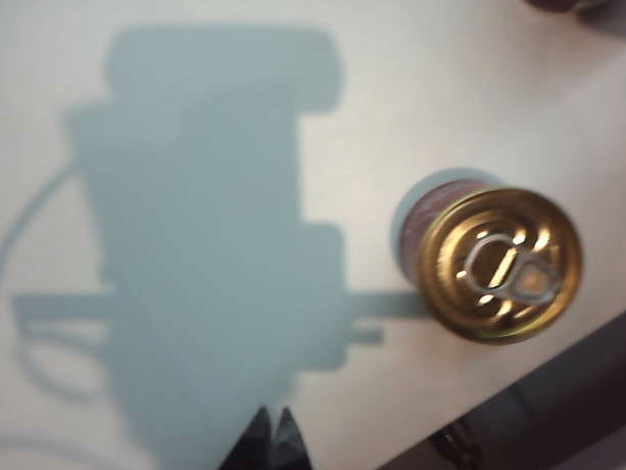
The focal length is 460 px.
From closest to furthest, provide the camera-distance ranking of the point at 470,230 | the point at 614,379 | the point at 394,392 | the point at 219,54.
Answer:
the point at 470,230
the point at 219,54
the point at 394,392
the point at 614,379

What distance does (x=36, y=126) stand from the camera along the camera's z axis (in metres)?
0.177

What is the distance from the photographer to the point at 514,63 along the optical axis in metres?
0.173

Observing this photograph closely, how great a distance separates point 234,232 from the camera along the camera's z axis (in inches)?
7.31

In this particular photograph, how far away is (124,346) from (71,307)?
0.026 m

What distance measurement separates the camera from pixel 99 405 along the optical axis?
20.2cm

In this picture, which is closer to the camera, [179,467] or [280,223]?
[280,223]

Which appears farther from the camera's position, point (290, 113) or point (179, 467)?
point (179, 467)

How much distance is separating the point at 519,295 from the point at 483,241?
2.3cm

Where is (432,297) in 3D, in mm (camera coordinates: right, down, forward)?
(41, 21, 157)

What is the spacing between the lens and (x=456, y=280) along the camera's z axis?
156mm

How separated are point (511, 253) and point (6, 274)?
19.3 cm

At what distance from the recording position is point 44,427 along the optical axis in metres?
0.205

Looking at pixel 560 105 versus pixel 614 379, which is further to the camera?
pixel 614 379

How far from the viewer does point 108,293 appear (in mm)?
191

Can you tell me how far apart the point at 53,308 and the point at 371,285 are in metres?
0.131

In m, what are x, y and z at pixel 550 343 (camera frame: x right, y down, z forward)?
(0.101, 0.046, 0.196)

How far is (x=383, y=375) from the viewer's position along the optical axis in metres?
0.199

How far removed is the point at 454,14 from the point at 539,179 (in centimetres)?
7.0

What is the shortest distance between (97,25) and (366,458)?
20.7 cm

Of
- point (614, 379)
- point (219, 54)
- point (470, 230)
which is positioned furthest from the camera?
point (614, 379)

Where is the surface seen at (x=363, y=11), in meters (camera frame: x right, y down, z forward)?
(0.018, -0.081, 0.169)

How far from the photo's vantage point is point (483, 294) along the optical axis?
15.7 centimetres
